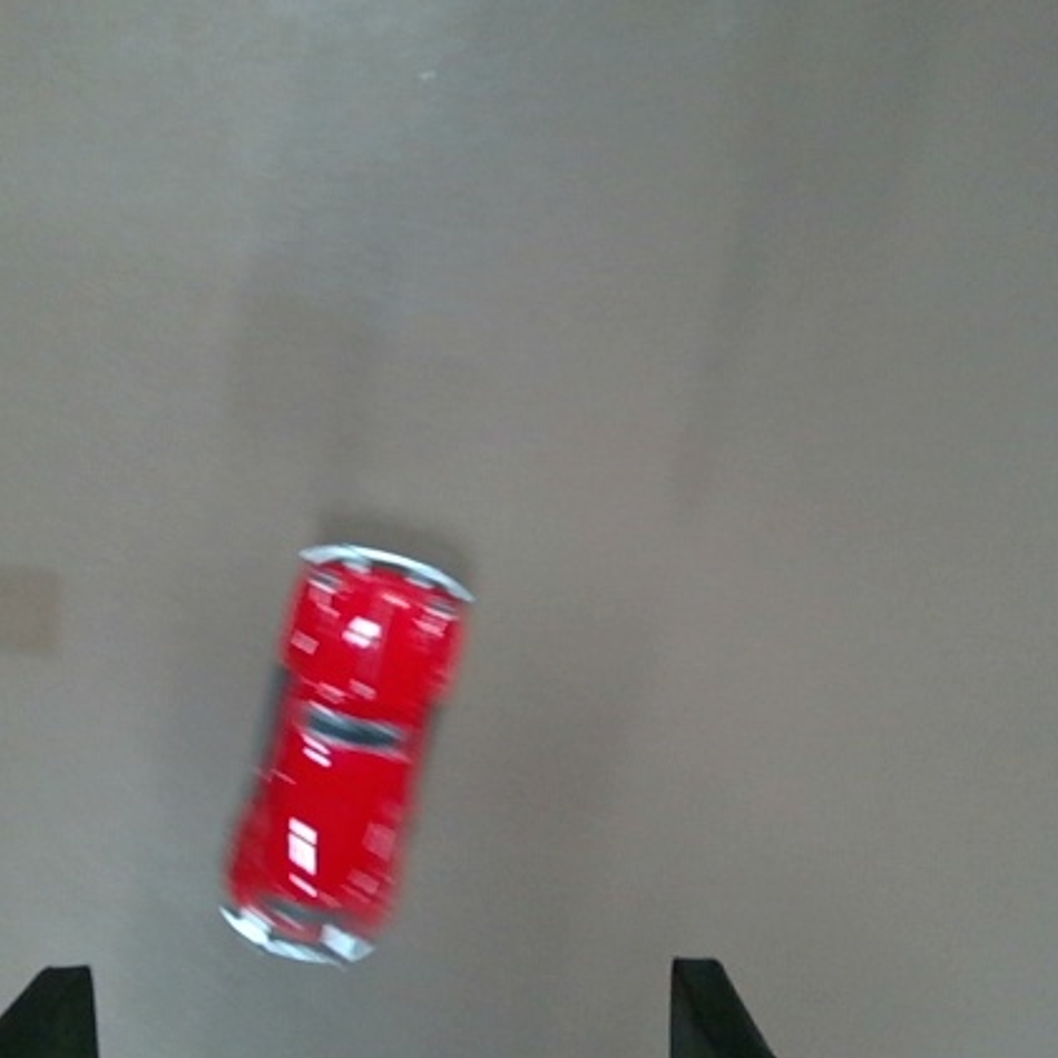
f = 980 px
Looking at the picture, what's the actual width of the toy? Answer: ~41 mm
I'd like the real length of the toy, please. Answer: ~115 mm
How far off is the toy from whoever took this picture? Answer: ~253 mm
